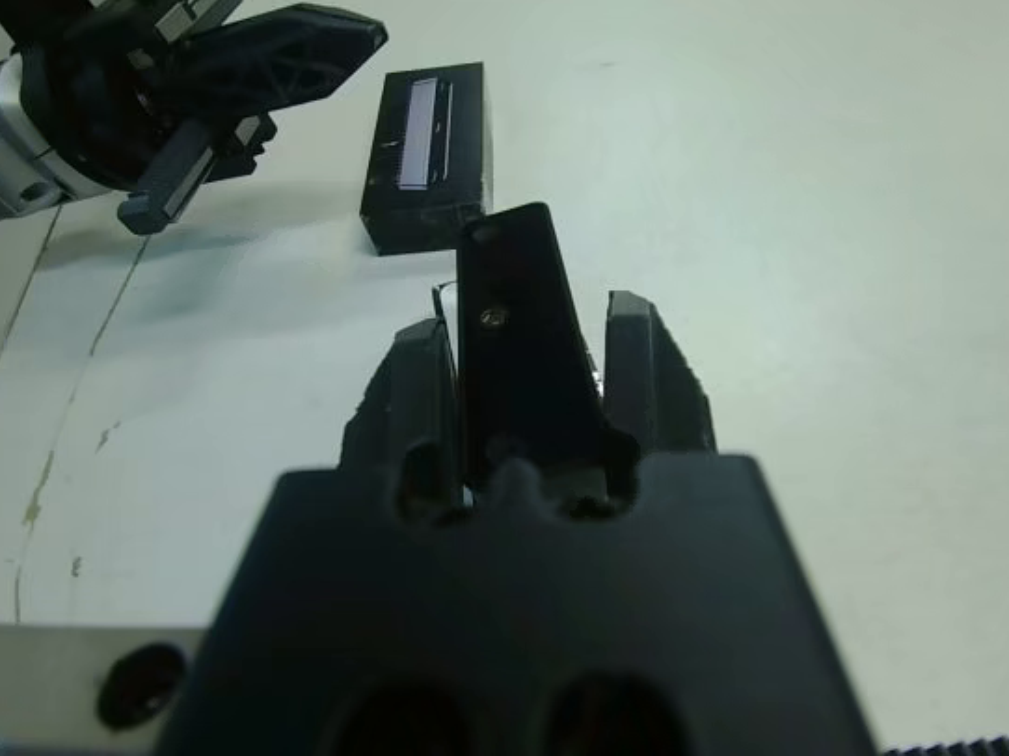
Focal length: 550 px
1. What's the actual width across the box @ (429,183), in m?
0.057
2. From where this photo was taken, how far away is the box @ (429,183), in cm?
24.6
